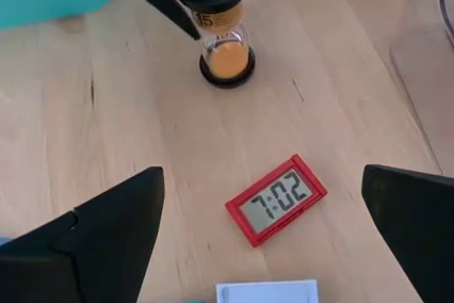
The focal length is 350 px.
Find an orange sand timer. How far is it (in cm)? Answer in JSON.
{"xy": [220, 24], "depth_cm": 21.5}
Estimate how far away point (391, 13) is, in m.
0.301
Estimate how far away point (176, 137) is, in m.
0.273
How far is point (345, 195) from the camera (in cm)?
24.6
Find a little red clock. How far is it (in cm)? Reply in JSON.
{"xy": [275, 198], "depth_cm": 23.7}
